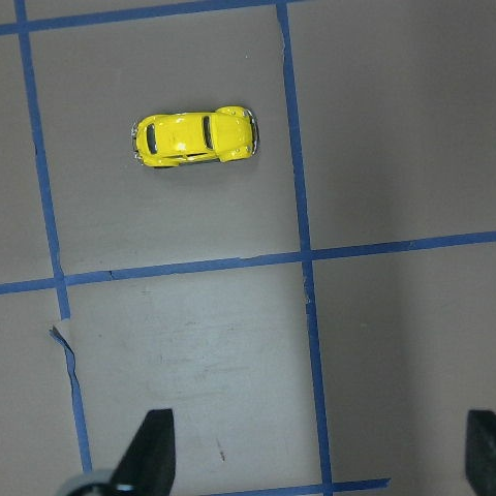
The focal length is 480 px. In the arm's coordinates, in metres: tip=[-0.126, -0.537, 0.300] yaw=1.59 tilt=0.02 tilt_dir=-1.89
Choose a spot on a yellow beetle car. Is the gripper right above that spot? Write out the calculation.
Yellow beetle car: pixel (167, 140)
Spot straight below the gripper: (297, 277)
Error right in the picture ≈ -0.115 m
Error up in the picture ≈ 0.128 m
Picture right, in the arm's axes = (cos(yaw), sin(yaw)) = (cos(1.59), sin(1.59)) = (-0.019, 1.000)
Picture up, in the arm's axes = (-sin(yaw), cos(yaw)) = (-1.000, -0.019)
Move = error right * picture right + error up * picture up = -0.115 * (-0.019, 1.000) + 0.128 * (-1.000, -0.019) = (-0.126, -0.117) m
Goal = tip + move = (-0.126, -0.537) + (-0.126, -0.117) = (-0.252, -0.654) m
Distance to move = sqrt((-0.126)^2 + (-0.117)^2) = 0.172 m
Lined up (within 0.02 m)? 0.172 >= 0.02, so no
